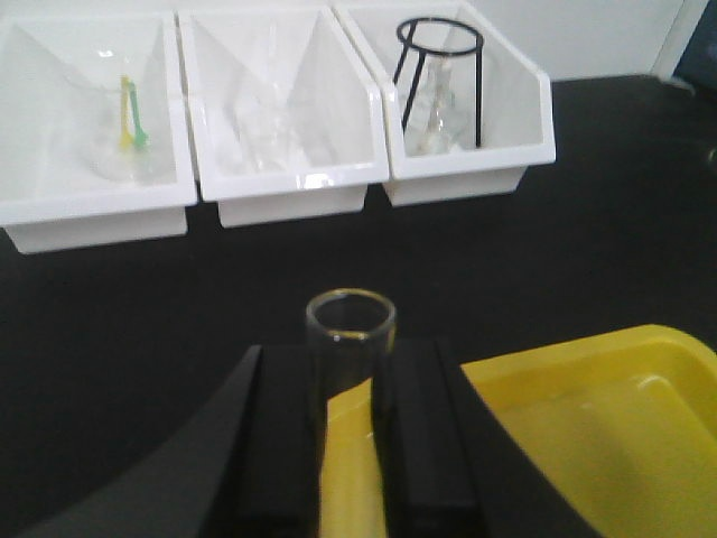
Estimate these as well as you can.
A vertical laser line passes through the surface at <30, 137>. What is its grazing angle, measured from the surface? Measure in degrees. Approx. 2°.
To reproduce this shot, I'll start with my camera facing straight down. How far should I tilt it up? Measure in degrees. Approx. 44°.
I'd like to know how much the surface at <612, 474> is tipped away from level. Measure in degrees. Approx. 3°.
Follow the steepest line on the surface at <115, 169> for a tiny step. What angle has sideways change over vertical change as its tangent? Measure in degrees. Approx. 70°.
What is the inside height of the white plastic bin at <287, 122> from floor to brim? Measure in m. Approx. 0.103 meters.
